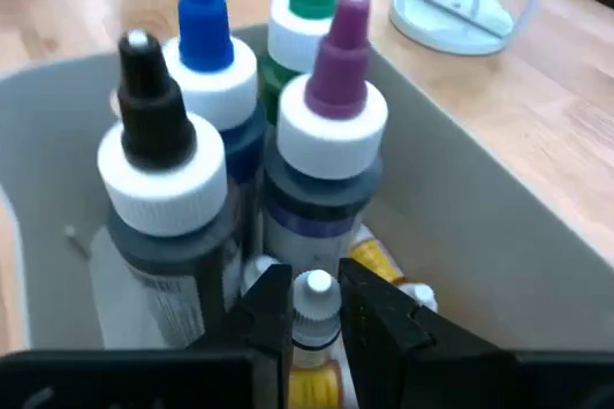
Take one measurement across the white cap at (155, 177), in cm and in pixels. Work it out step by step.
True size: about 2.5 cm
Endpoints: (104, 184), (224, 169)
Apparent size = sqrt((224 - 104)^2 + (184 - 169)^2) = 121 px
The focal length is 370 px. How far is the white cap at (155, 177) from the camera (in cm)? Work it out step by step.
Distance from the camera = focal length * true size / apparent size = 370 * 2.5 / 121 = 7.6 cm
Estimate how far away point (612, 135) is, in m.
0.25
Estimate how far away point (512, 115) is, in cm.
25.3
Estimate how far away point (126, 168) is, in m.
0.08
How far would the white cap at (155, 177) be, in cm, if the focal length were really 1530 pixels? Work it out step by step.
Distance from the camera = focal length * true size / apparent size = 1530 * 2.5 / 121 = 31.6 cm
